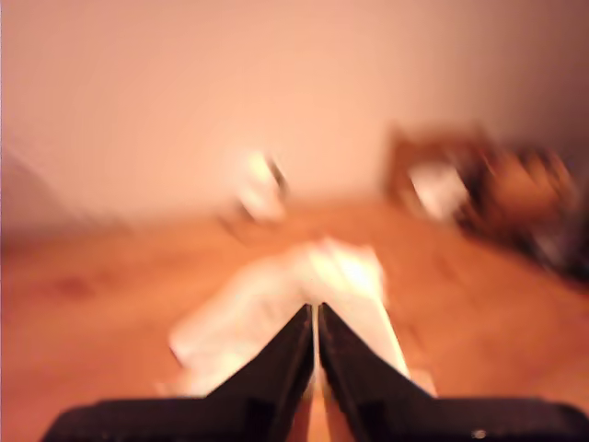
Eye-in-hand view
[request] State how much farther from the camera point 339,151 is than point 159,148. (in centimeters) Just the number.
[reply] 19.6
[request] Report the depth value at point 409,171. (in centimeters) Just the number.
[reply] 110.2
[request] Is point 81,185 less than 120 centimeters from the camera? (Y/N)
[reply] Y
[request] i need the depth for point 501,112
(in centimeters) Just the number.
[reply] 116.4
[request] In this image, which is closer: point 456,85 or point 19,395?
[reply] point 19,395
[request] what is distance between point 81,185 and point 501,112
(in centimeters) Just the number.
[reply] 106.0
